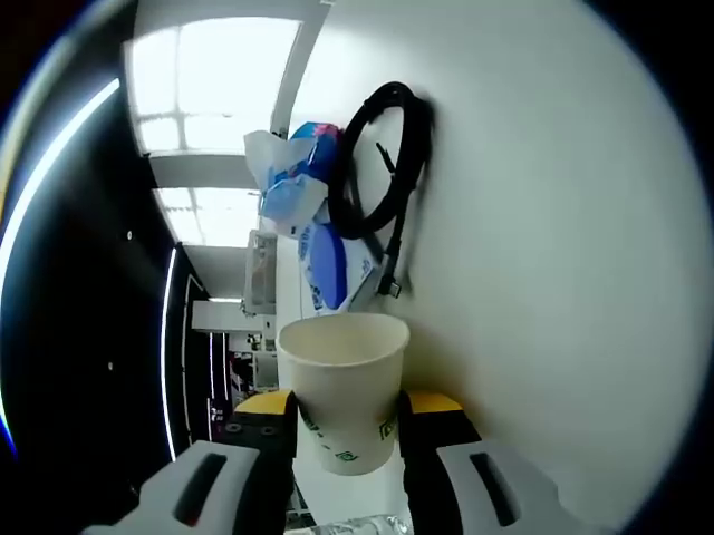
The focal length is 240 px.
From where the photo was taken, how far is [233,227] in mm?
3340

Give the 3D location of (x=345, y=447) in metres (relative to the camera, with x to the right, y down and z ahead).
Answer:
(-0.005, 0.081, 0.094)

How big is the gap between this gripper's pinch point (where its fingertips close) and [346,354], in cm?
1.0

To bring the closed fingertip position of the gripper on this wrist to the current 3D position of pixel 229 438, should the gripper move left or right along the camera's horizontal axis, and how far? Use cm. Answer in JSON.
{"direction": "left", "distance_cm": 4.2}

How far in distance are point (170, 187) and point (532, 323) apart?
3.428 m

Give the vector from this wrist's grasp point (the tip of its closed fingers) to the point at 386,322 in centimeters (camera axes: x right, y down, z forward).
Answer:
(2.0, -2.8, 0.1)

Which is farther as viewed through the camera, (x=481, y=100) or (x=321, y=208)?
(x=321, y=208)

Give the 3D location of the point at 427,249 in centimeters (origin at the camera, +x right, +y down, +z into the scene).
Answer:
(4.4, -1.9, 13.7)

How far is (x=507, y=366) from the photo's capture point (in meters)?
0.082

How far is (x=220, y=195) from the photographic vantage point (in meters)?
2.632

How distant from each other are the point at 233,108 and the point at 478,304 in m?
2.472

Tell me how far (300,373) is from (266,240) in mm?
1271

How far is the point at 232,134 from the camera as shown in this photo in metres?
1.822

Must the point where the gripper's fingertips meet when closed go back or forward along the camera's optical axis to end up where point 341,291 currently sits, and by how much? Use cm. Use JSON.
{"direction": "forward", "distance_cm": 9.2}

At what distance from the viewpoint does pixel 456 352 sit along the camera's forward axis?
111mm

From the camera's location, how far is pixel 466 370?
0.103 m

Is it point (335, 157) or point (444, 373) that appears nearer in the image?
point (444, 373)

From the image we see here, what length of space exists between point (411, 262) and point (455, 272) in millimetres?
40

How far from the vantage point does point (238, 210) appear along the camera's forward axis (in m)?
2.987

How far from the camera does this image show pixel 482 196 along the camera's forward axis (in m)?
0.098

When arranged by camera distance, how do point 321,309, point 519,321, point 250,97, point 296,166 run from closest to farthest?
point 519,321 → point 296,166 → point 321,309 → point 250,97

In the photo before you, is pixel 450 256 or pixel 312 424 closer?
pixel 312 424

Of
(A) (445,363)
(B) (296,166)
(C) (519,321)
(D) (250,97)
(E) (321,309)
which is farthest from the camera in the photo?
(D) (250,97)

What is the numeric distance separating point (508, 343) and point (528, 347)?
1.0 centimetres

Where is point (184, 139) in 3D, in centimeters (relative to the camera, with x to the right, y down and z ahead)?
(-181.2, -150.0, 167.1)

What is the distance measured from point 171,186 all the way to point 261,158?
3133 mm

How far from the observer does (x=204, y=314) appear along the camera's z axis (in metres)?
4.069
